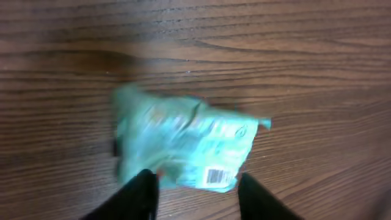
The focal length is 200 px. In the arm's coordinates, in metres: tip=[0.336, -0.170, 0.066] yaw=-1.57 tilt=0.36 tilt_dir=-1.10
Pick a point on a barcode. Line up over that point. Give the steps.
Barcode: pixel (217, 176)
Where the gripper would land: (168, 132)
Gap right in the picture ≈ 0.038 m
Gap up in the picture ≈ -0.042 m
Picture right, in the arm's axes = (cos(yaw), sin(yaw)) = (cos(-1.57), sin(-1.57)) = (0.001, -1.000)
Picture up, in the arm's axes = (-sin(yaw), cos(yaw)) = (1.000, 0.001)
Move = gap right × picture right + gap up × picture up = 0.038 × (0.001, -1.000) + (-0.042) × (1.000, 0.001) = (-0.042, -0.038) m
Target = tip + move = (0.336, -0.170) + (-0.042, -0.038) = (0.294, -0.208) m
Distance to move = √((-0.042)² + (-0.038)²) = 0.057 m
Already lined up (within 0.02 m)? 0.057 ≥ 0.02, so no
